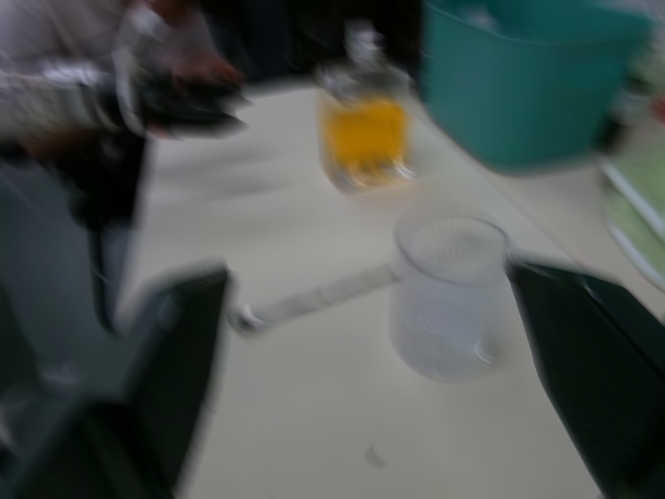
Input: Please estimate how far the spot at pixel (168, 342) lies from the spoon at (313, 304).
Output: about 265 millimeters
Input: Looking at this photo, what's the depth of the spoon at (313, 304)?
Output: about 331 millimeters
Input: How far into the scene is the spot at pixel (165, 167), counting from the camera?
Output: about 515 millimeters
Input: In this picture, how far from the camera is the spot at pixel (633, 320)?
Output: about 66 millimeters
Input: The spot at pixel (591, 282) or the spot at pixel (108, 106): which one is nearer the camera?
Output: the spot at pixel (591, 282)
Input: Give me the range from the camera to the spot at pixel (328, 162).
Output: about 461 millimeters
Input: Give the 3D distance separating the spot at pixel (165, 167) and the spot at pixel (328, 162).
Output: about 213 millimeters
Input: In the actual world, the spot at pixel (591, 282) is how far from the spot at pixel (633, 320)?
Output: about 11 millimeters
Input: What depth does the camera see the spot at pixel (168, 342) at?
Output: about 67 millimeters
